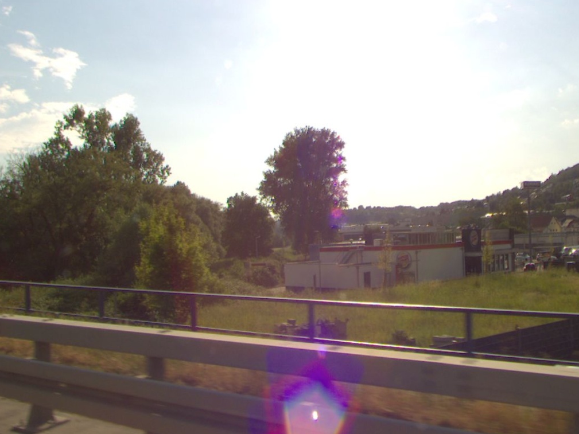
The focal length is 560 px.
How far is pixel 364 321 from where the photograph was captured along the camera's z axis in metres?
24.7

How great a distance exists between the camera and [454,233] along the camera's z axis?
2591 inches

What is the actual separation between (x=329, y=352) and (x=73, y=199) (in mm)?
64462

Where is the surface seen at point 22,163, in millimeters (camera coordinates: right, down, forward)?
(-35158, -6671, 77316)

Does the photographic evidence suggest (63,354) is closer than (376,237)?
Yes

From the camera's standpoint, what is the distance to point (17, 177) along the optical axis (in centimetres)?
7812

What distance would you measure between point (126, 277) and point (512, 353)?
40.5 meters

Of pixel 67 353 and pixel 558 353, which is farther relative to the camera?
pixel 558 353

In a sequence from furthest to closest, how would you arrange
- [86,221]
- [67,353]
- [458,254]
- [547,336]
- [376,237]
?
[86,221] > [376,237] > [458,254] > [547,336] > [67,353]

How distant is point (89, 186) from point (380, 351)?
62.2m

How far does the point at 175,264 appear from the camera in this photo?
15.7m

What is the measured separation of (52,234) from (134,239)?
34016 millimetres

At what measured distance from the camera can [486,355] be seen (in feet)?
44.0

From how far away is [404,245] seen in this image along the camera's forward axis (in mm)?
59549

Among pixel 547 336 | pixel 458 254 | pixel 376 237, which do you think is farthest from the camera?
pixel 376 237

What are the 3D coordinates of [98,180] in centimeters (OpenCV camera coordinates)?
(-2385, -429, 7272)

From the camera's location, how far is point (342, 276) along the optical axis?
55732mm

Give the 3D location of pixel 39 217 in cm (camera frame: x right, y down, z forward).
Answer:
(-3403, 9, 7952)

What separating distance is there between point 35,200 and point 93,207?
268 inches

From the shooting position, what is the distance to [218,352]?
1973cm

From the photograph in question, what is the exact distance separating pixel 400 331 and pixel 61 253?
68792 mm

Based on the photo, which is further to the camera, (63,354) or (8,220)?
(8,220)

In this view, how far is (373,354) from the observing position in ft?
63.6
